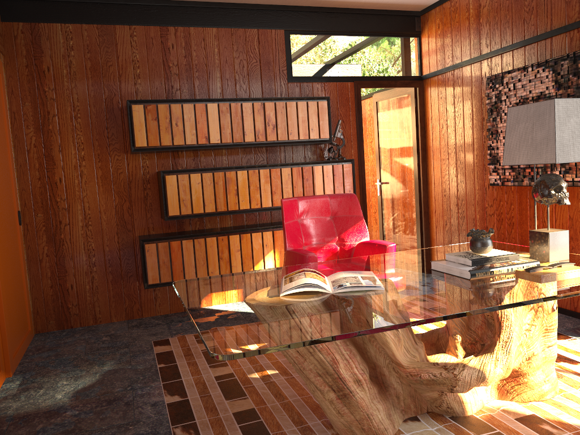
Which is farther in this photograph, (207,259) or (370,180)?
(370,180)

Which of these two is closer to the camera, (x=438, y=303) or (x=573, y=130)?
(x=438, y=303)

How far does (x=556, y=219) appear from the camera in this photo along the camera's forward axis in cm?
355

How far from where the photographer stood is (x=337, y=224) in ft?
11.4

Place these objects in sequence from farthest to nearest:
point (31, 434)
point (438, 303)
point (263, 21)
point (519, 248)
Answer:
point (263, 21), point (519, 248), point (31, 434), point (438, 303)

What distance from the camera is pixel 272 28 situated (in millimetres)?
4382

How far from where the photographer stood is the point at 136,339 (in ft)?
11.9

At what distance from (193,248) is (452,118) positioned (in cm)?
256

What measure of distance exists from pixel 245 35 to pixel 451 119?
198 cm

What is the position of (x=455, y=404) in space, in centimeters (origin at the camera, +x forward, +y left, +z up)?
(221, -73, -82)

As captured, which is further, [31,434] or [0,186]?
[0,186]

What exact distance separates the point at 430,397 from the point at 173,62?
3.25m

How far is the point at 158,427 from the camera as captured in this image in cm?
232

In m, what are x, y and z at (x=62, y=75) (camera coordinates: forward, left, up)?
(3.87, 1.76, 1.09)

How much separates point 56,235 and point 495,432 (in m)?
3.34

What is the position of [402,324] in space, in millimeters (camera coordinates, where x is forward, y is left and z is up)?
(1582, -354, -336)

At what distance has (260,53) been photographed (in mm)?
4368

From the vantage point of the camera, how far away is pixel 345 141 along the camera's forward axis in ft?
15.4

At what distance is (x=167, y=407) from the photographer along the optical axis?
2514 millimetres

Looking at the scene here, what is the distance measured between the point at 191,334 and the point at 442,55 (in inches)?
129

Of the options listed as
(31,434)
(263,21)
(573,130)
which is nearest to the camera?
(573,130)

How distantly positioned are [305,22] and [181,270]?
243cm

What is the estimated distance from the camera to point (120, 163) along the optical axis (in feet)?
13.3
